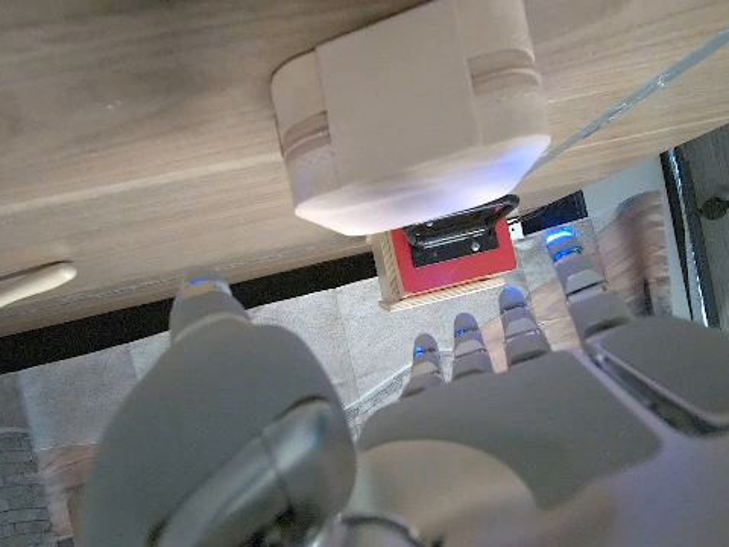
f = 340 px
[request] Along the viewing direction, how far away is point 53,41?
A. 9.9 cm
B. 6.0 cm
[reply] A
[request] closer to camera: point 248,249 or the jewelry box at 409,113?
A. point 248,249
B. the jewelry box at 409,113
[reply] B
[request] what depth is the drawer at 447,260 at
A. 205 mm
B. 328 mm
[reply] B
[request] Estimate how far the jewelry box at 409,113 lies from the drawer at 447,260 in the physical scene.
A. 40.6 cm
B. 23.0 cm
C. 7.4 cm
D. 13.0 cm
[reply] B
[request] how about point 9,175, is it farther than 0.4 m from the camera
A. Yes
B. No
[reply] B
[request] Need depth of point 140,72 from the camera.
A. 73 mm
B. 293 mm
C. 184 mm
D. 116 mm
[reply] D
